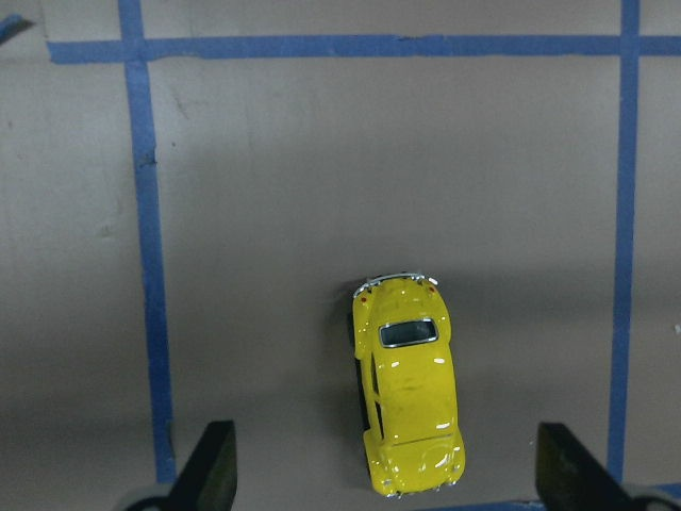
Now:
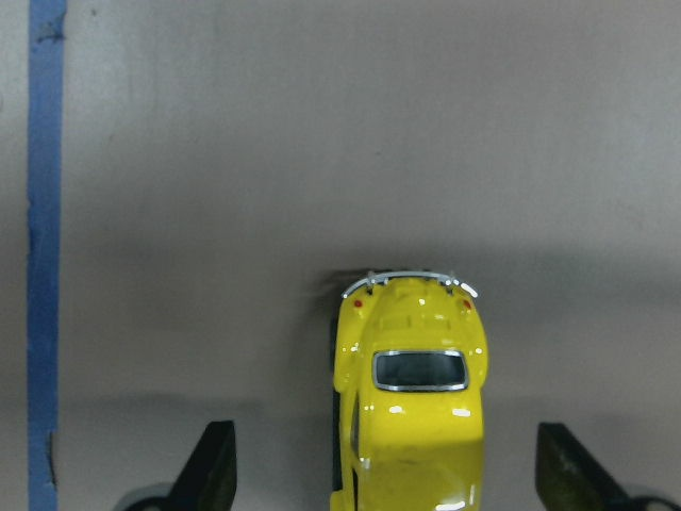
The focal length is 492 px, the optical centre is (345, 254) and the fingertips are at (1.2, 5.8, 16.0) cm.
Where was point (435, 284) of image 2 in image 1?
[410, 280]
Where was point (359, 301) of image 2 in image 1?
[364, 298]
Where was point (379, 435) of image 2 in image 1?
[389, 377]
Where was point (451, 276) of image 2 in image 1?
[419, 273]
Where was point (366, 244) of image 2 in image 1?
[363, 262]
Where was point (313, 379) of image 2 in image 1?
[340, 358]
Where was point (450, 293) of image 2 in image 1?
[420, 284]
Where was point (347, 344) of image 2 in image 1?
[360, 326]
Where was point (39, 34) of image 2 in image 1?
[141, 162]
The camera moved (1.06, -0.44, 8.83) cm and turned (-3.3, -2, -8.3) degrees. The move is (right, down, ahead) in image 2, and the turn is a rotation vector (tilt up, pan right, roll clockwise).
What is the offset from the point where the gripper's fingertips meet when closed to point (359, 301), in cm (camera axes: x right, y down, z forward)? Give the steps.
In image 1: (364, 298)
Lens distortion: small
Corrected for the turn = (364, 298) rotated by (3.3, 2, 8.3) degrees = (377, 273)
Parallax in y = 273 - 301 = -28 px
Pixels from centre = 273 - 254 = 19 px
Depth = (focal length × move down - pixels from centre × move ahead) / parallax = (492 × (-0.44) - 19 × 8.83) / (-28) = (-216.48 - 167.77) / (-28) = -384.25 / (-28) = 13.7 cm
Right of the camera = (x - centre x) × depth / focal length = (359 - 345) × 13.7 / 492 = 0.4 cm
Down from the camera = (y - centre y) × depth / focal length = (301 - 254) × 13.7 / 492 = 1.3 cm
From the fingertips = (right, down, depth) - fingertips = (0.4, 1.3, 13.7) - (1.2, 5.8, 16.0) = (-0.8, -4.5, -2.3) cm
Would closing now pinch that exact spot? no
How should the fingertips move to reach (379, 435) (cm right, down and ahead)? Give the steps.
In image 1: (389, 377)
Lens distortion: small
Corrected for the turn = (389, 377) rotated by (3.3, 2, 8.3) degrees = (390, 354)
Parallax in y = 354 - 435 = -81 px
Pixels from centre = 354 - 254 = 100 px
Depth = (focal length × move down - pixels from centre × move ahead) / parallax = (492 × (-0.44) - 100 × 8.83) / (-81) = (-216.48 - 883) / (-81) = -1099.48 / (-81) = 13.6 cm
Right of the camera = (x - centre x) × depth / focal length = (379 - 345) × 13.6 / 492 = 0.9 cm
Down from the camera = (y - centre y) × depth / focal length = (435 - 254) × 13.6 / 492 = 5.0 cm
From the fingertips = (right, down, depth) - fingertips = (0.9, 5.0, 13.6) - (1.2, 5.8, 16.0) = (-0.3, -0.8, -2.4) cm
Would closing now pinch that exact spot? maybe
